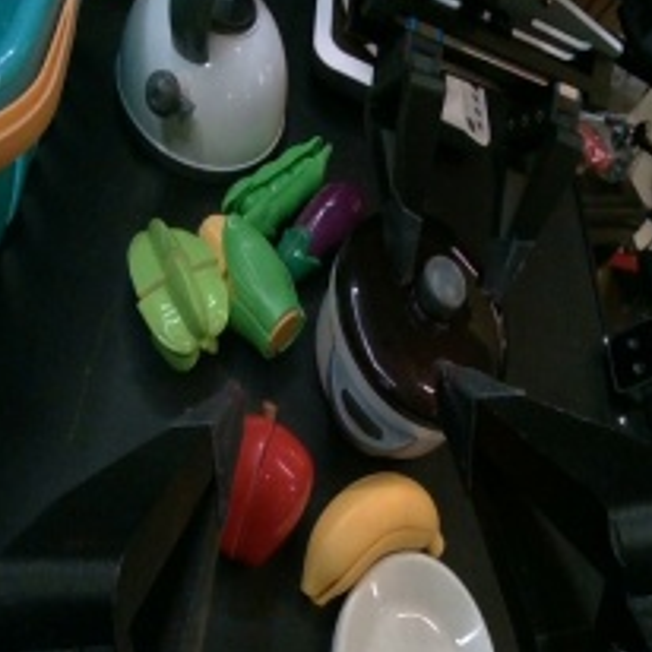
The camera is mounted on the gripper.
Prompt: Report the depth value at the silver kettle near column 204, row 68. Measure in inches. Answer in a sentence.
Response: The silver kettle near column 204, row 68 has a depth from the camera of 11.4 inches.

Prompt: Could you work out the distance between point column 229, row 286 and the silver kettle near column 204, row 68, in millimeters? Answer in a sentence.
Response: In the real scene, point column 229, row 286 and the silver kettle near column 204, row 68 are separated by 100 millimeters, point to point.

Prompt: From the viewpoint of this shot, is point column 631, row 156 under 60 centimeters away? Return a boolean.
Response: False

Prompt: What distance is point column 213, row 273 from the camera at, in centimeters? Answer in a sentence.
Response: From where the picture was taken, point column 213, row 273 is about 26.7 centimeters away.

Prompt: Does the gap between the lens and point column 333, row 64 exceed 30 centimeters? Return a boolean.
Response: True

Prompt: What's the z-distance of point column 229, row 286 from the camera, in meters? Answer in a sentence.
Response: In camera coordinates, point column 229, row 286 has a depth of 0.275 meters.

